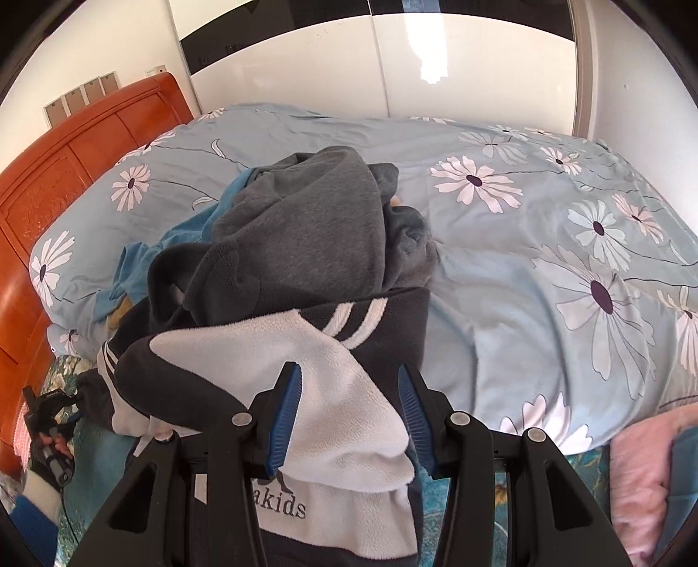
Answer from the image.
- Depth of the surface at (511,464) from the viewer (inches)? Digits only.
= 2.4
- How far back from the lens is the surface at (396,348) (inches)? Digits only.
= 7.2
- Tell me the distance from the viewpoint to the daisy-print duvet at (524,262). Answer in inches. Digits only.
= 11.1
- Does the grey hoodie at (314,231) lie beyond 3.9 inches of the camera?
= yes
